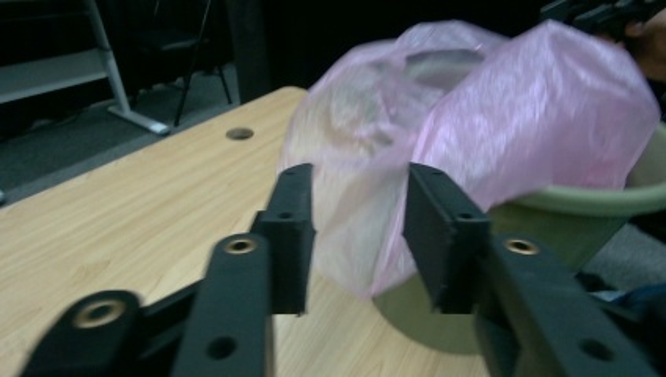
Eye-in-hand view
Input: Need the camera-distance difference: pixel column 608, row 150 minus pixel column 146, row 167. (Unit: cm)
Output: approximately -32.8 cm
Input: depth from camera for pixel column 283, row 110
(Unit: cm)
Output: approximately 70.0 cm
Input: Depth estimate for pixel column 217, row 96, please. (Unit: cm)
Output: approximately 234.0 cm
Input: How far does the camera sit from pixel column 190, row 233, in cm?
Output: approximately 40.3 cm
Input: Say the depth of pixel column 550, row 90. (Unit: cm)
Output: approximately 16.8 cm
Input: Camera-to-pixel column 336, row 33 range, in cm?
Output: approximately 146.8 cm
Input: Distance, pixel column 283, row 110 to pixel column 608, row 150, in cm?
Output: approximately 59.3 cm
